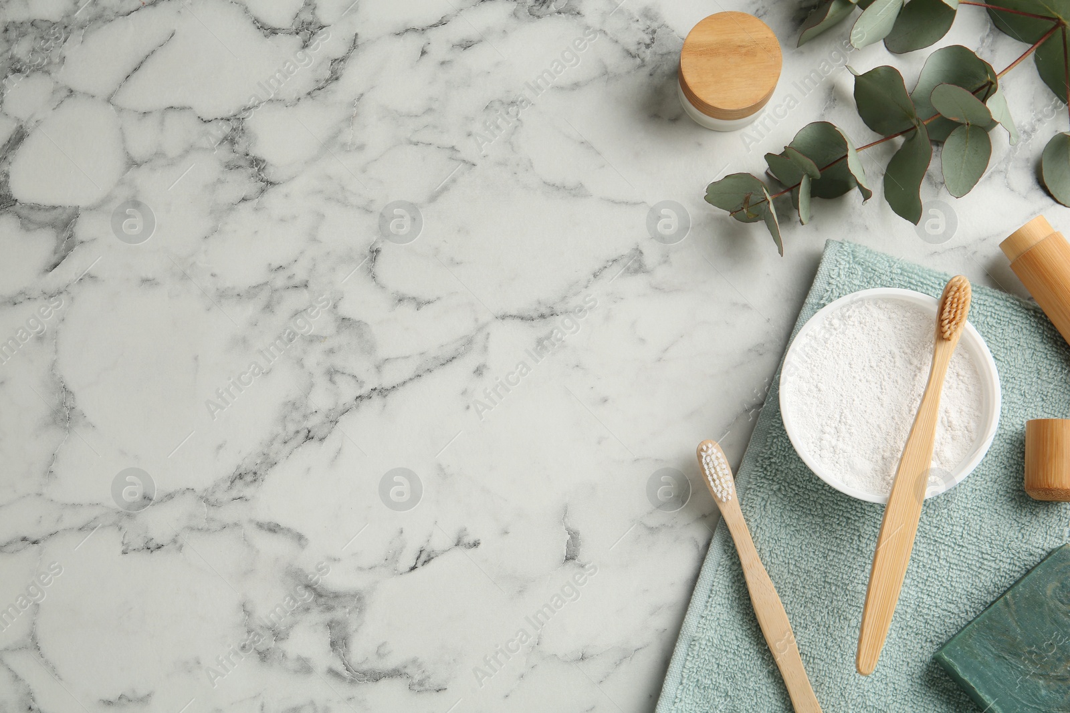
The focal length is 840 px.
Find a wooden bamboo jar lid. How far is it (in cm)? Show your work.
Position in the image: (729, 69)
Endpoints: (711, 127), (746, 13)
Apparent span = √((746 - 711)² + (127 - 13)²) = 119 px
Actual span ≈ 5.6 cm
Distance from the camera = focal length × actual span / apparent span = 840 × 5.6 / 119 = 39.5 cm
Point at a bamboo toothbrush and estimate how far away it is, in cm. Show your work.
Position in the image: (909, 483)
Endpoints: (861, 673), (961, 278)
Apparent span = √((961 - 861)² + (673 - 278)²) = 407 px
Actual span ≈ 17.3 cm
Distance from the camera = focal length × actual span / apparent span = 840 × 17.3 / 407 = 35.7 cm
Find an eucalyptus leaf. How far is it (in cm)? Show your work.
Position in the image: (909, 176)
Endpoints: (900, 216), (919, 124)
Apparent span = √((919 - 900)² + (216 - 124)²) = 94 px
Actual span ≈ 4.3 cm
Distance from the camera = focal length × actual span / apparent span = 840 × 4.3 / 94 = 38.4 cm
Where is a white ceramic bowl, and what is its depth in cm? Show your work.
Position in the image: (964, 343)
Endpoints: (782, 367), (998, 409)
Apparent span = √((998 - 782)² + (409 - 367)²) = 220 px
Actual span ≈ 9.7 cm
Distance from the camera = focal length × actual span / apparent span = 840 × 9.7 / 220 = 37.0 cm
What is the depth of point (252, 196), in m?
0.421
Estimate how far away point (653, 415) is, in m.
0.407
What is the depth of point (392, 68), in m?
0.422
